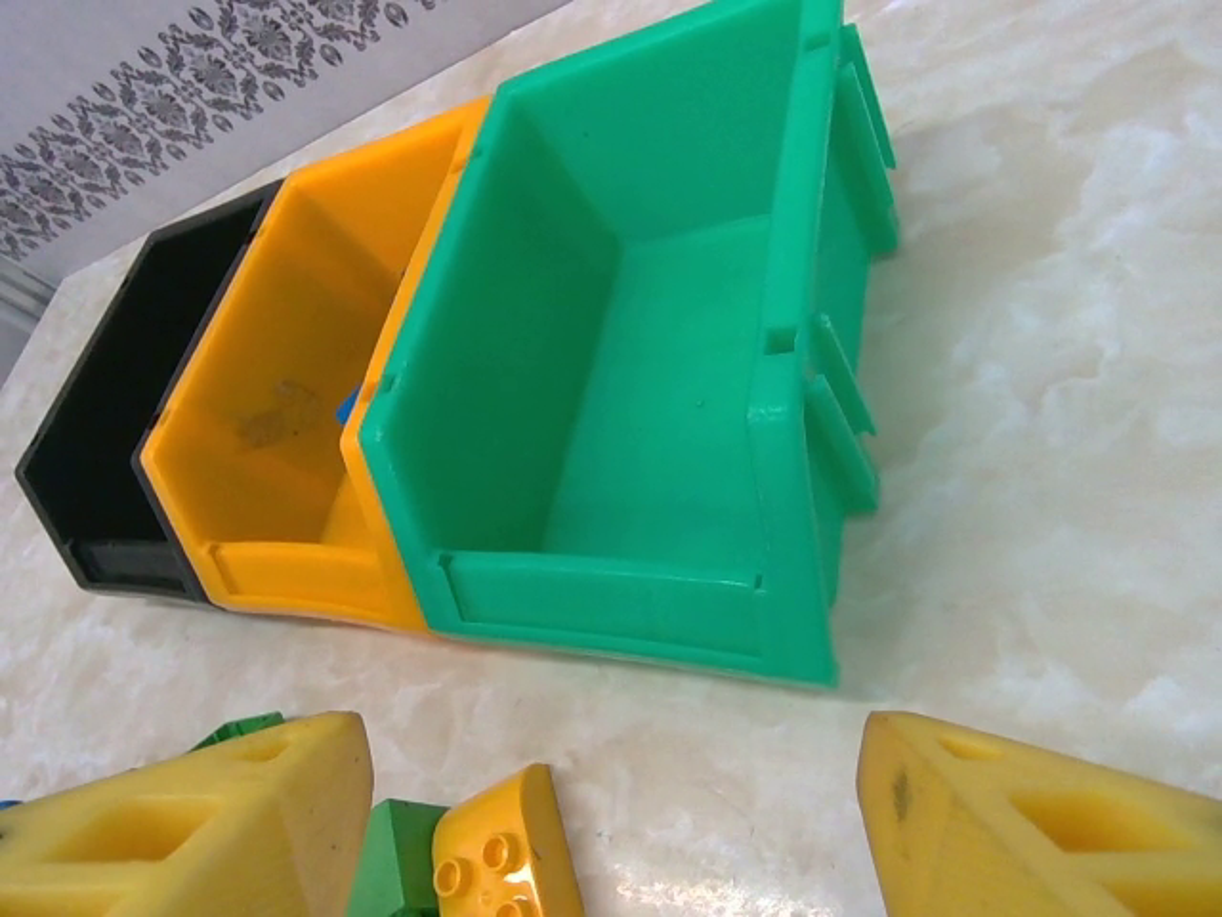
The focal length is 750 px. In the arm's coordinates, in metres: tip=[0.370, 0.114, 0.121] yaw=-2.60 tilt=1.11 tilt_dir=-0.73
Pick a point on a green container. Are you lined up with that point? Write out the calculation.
Green container: pixel (631, 365)
Where the gripper would land, going straight down: (860, 840)
Gap right in the picture ≈ -0.053 m
Gap up in the picture ≈ 0.159 m
Picture right, in the arm's axes = (cos(yaw), sin(yaw)) = (cos(-2.60), sin(-2.60)) = (-0.857, -0.516)
Picture up, in the arm's axes = (-sin(yaw), cos(yaw)) = (0.516, -0.857)
Move = gap right · picture right + gap up · picture up = -0.053 · (-0.857, -0.516) + 0.159 · (0.516, -0.857) = (0.127, -0.109) m
New position = tip + move = (0.370, 0.114) + (0.127, -0.109) = (0.497, 0.005) m
Distance to move = √(0.127² + (-0.109)²) = 0.167 m
Lined up (within 0.02 m)? 0.167 ≥ 0.02, so no
